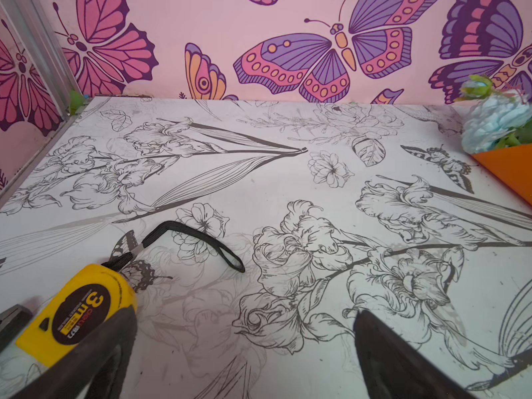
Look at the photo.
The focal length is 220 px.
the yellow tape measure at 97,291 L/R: Left
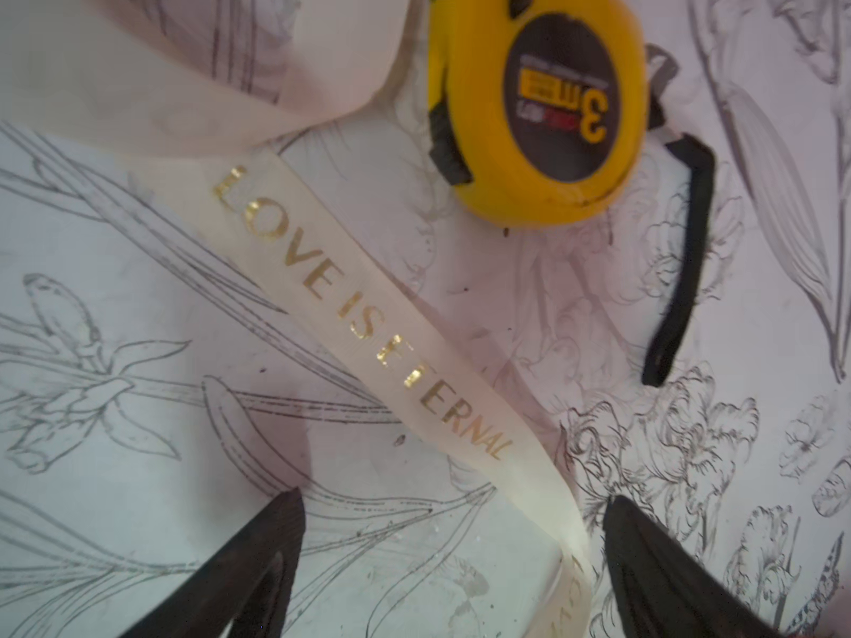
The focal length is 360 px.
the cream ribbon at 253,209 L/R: Left
